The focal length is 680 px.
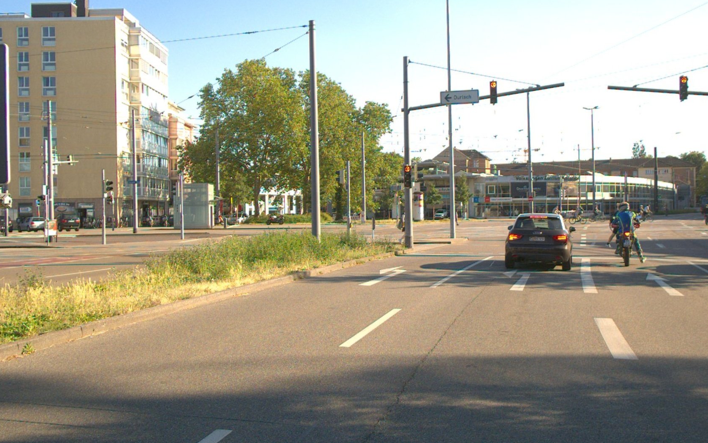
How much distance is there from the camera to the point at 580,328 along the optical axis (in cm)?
882

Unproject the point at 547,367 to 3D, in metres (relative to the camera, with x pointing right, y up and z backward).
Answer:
(1.92, -1.37, -6.74)

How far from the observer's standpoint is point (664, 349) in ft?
24.8

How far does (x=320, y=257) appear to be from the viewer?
745 inches

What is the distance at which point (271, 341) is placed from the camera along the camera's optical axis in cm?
799

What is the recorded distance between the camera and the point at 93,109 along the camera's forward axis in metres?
77.6

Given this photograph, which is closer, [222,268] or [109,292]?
[109,292]

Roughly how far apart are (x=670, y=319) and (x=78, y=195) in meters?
77.2

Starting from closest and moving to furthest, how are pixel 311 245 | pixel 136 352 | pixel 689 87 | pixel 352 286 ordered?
pixel 136 352 < pixel 352 286 < pixel 311 245 < pixel 689 87

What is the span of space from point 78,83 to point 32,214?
1518 centimetres

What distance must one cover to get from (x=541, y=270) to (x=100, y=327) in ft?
38.4

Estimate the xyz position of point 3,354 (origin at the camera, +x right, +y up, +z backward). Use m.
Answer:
(-3.44, -1.24, -6.74)

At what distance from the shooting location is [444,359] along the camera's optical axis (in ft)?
23.1

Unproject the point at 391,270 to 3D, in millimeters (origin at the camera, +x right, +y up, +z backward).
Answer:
(910, -1147, -16612)

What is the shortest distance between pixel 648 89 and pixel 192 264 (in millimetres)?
18239

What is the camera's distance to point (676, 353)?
7409 mm

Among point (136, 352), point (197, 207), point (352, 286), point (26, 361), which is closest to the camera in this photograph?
point (26, 361)

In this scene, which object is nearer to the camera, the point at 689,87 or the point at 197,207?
the point at 689,87

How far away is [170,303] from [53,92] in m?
76.4

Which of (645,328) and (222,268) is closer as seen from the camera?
(645,328)

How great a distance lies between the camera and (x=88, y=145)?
3059 inches

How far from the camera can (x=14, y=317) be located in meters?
8.67

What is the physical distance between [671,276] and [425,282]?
6.09m
